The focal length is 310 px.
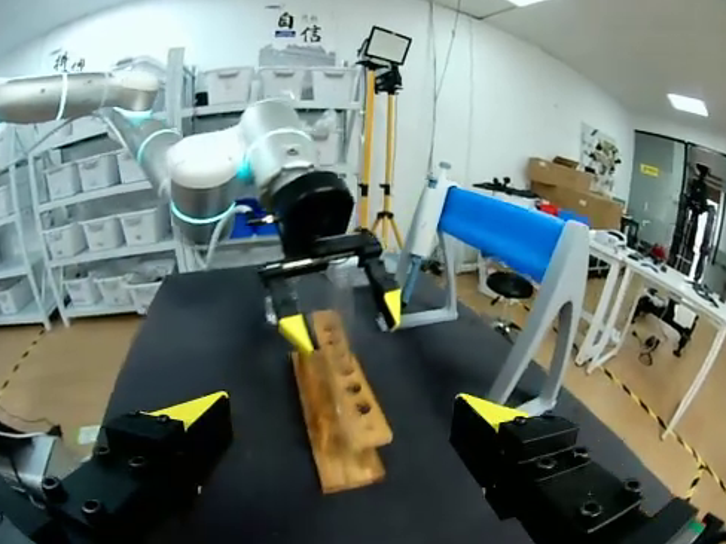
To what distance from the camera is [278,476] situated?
0.28 metres

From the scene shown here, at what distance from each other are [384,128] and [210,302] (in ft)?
7.28

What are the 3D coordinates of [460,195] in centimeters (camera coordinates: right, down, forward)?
(13.9, -11.0, 42.4)

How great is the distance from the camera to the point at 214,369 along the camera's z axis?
435 millimetres

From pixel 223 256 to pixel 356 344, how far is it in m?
1.90

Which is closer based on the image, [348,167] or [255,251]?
[348,167]

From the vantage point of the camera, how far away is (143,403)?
0.34 metres

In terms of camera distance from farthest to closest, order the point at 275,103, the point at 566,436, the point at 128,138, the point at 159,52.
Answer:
the point at 159,52 → the point at 128,138 → the point at 275,103 → the point at 566,436

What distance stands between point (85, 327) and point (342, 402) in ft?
8.08

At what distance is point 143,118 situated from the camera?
48.9 centimetres

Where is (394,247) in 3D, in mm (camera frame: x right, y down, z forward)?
(284, -219, 2777)

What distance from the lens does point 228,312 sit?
1.965 ft

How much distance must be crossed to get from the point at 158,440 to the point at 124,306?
2.33 metres

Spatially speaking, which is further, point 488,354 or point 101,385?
point 101,385

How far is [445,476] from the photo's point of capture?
0.942 ft

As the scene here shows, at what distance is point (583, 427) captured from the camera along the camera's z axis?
1.069 feet

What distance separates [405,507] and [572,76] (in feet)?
15.29

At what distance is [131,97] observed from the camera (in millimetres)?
441

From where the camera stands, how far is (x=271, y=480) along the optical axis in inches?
10.70

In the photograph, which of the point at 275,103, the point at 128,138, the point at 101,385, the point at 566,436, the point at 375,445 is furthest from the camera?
the point at 101,385

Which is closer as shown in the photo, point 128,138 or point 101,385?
point 128,138

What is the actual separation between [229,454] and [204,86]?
238.5cm

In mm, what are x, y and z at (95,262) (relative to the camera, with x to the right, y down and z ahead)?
(-2061, -107, 1786)
